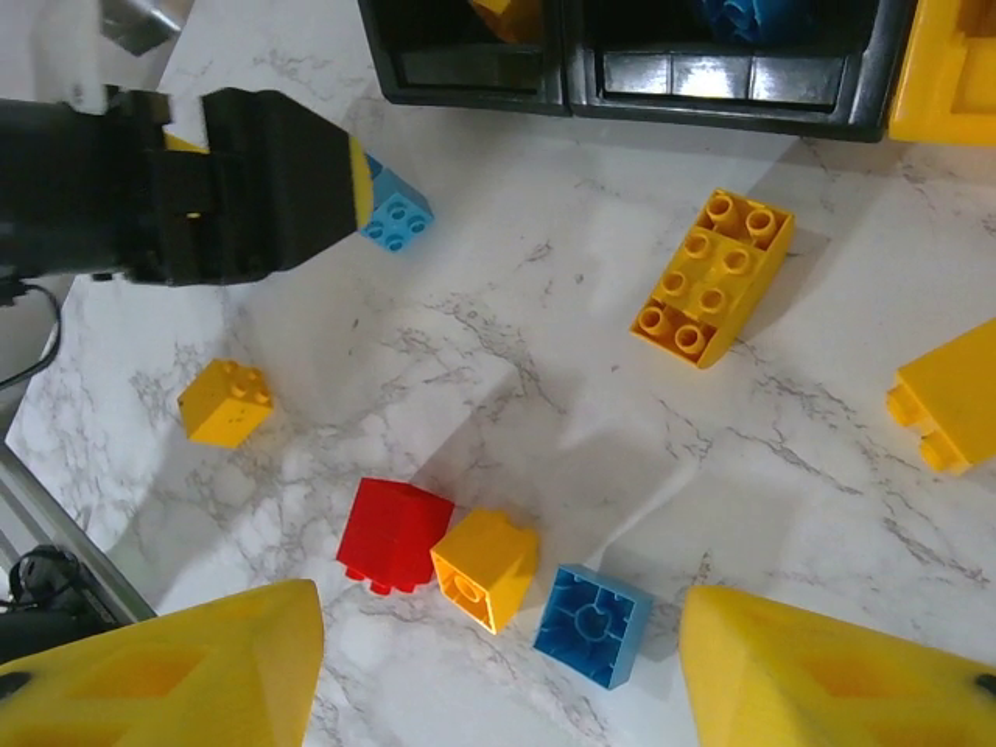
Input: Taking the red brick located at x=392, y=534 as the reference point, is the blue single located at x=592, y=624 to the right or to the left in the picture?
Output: right
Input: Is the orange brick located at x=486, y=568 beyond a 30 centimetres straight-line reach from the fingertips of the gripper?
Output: no
